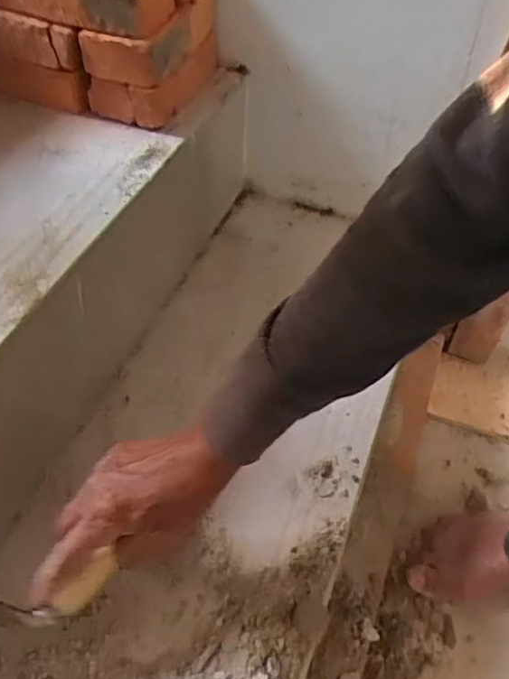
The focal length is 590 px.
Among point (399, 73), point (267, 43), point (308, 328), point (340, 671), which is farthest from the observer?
point (267, 43)

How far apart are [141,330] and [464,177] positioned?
1.426 feet

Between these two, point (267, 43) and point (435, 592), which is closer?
point (435, 592)

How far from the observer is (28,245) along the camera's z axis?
0.504 meters

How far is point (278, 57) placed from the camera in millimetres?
735

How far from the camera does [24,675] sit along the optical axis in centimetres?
44.3

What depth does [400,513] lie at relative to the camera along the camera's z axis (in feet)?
2.289

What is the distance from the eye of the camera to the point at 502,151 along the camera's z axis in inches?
10.88

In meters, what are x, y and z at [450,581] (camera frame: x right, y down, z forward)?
(0.220, 0.272, 0.647)

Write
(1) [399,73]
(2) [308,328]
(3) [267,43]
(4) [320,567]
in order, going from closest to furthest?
(2) [308,328], (4) [320,567], (1) [399,73], (3) [267,43]

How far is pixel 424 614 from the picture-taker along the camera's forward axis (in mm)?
635

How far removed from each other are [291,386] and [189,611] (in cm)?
23.4

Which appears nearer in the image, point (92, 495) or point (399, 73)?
point (92, 495)

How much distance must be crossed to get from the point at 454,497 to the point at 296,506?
11.59 inches

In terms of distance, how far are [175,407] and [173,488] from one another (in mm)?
211

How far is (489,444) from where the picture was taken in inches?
30.41

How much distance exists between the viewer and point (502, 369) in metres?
0.841

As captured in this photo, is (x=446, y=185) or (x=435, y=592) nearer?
(x=446, y=185)

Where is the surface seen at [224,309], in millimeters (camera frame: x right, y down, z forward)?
(-35, -36, 697)

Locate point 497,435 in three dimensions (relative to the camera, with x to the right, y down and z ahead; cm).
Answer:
(33.0, 13.0, 77.8)

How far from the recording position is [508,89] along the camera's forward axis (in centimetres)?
27.9

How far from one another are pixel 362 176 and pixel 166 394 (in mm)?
396

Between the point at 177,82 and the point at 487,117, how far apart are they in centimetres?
38.0
